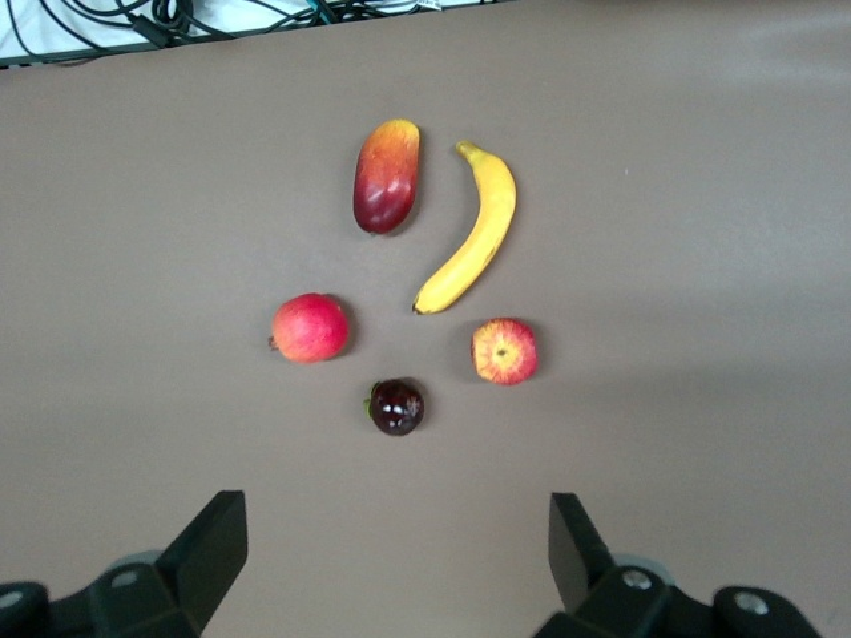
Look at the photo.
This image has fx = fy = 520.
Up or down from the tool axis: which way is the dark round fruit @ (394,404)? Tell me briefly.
It's down.

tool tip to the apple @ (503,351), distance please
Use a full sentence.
Right now, the apple @ (503,351) is 36.1 cm from the gripper tips.

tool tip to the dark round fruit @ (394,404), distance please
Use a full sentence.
Right now, the dark round fruit @ (394,404) is 38.0 cm from the gripper tips.

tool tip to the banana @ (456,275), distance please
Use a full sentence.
Right now, the banana @ (456,275) is 39.3 cm from the gripper tips.

